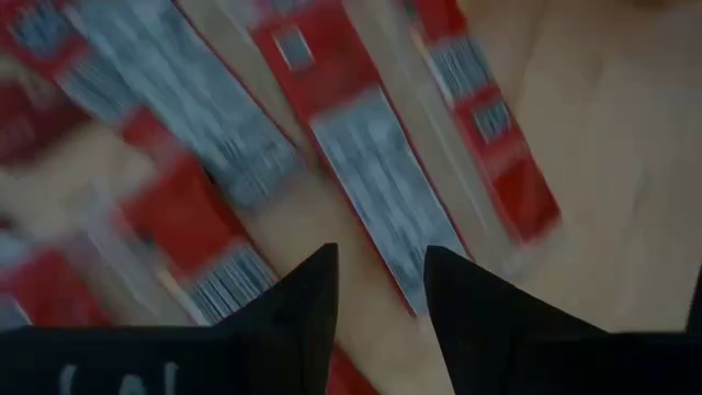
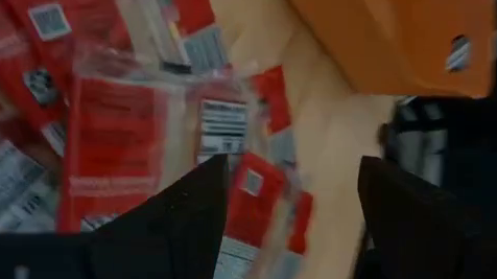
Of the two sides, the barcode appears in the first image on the left.
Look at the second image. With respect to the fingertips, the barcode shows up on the left side of the frame.
